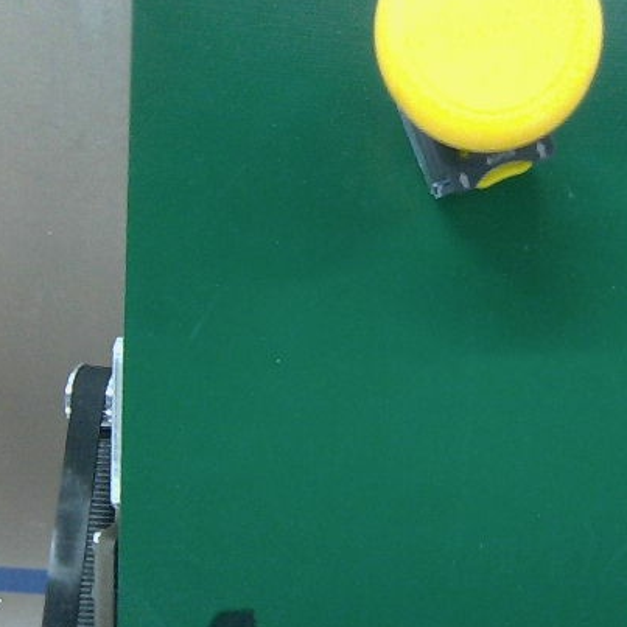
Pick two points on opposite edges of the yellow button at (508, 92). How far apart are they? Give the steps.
Actual span ~ 3.7 cm
Endpoints: (389, 92), (587, 92)
Span in pixels = 587 - 389 = 198 px
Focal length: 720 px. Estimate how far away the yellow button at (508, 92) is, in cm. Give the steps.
Depth = focal length * actual span / span in pixels = 720 * 3.7 / 198 = 13.5 cm
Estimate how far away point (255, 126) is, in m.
0.188
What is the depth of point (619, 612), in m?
0.208
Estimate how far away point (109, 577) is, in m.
0.203
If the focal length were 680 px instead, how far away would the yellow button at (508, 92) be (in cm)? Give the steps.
Depth = focal length * actual span / span in pixels = 680 * 3.7 / 198 = 12.7 cm
